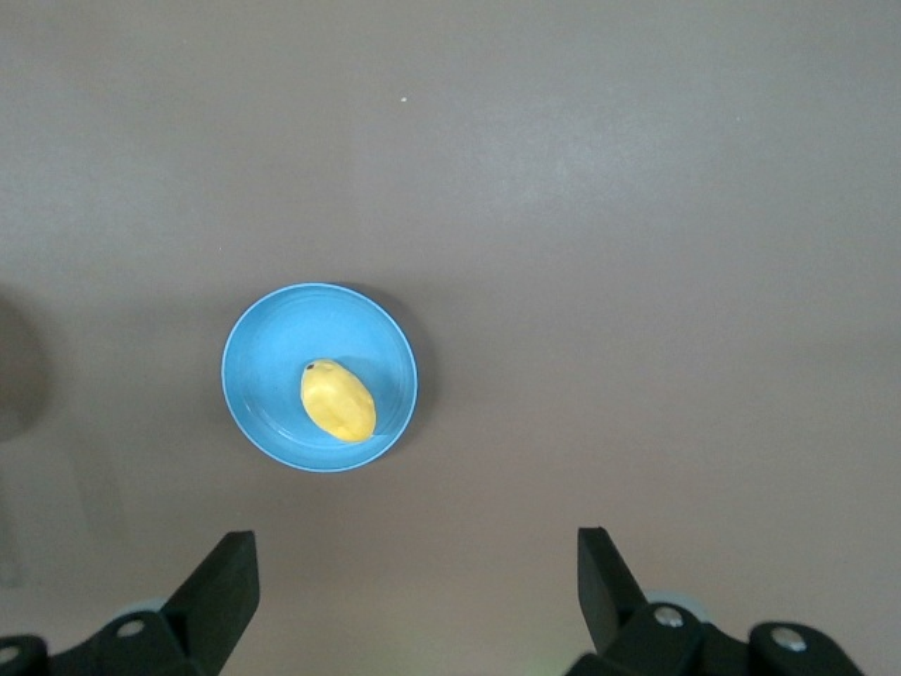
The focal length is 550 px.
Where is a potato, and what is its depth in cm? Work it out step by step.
Pixel: (339, 400)
Endpoints: (301, 377), (375, 426)
Apparent span = √((375 - 301)² + (426 - 377)²) = 89 px
Real span ≈ 8.5 cm
Distance from the camera = focal length · real span / apparent span = 550 · 8.5 / 89 = 52.5 cm
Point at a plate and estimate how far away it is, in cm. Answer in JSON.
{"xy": [255, 380], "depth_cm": 56.5}
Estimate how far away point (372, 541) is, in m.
0.61
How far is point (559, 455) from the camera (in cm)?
58.1
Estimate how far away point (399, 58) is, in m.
0.50
